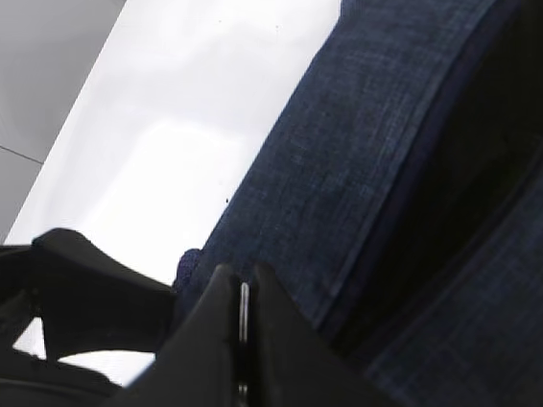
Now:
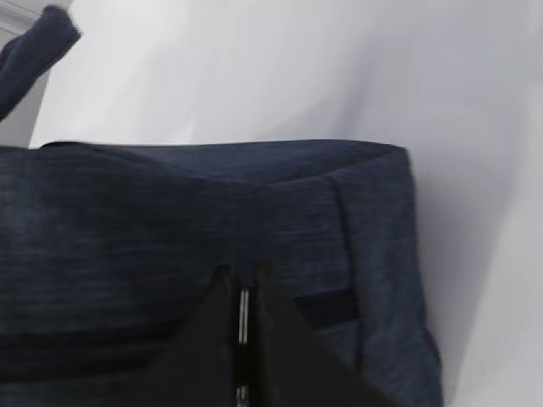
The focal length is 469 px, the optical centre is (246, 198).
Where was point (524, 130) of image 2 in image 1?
out of view
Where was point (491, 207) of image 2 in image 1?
out of view
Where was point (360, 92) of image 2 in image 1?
out of view
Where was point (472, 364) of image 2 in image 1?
out of view
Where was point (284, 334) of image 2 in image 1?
on the gripper
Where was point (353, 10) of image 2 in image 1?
out of view
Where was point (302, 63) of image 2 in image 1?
out of view
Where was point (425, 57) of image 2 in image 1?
out of view
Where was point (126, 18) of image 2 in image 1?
out of view
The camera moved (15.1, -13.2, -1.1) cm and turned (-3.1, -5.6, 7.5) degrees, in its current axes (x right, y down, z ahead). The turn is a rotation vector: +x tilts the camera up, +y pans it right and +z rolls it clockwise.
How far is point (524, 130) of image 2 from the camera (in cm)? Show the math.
Match in image 1: out of view, so can't triangulate
Estimated depth ≈ 21.9 cm
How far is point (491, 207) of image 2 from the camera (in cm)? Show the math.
Match in image 1: out of view, so can't triangulate
Estimated depth ≈ 22.4 cm
